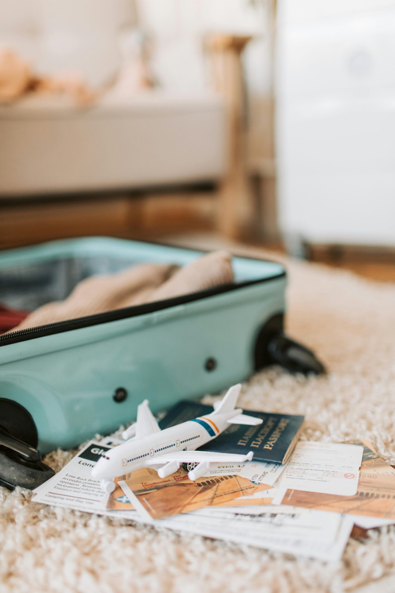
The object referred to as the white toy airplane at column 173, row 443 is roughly 15 centimeters long.
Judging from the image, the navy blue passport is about 12 centimeters long.
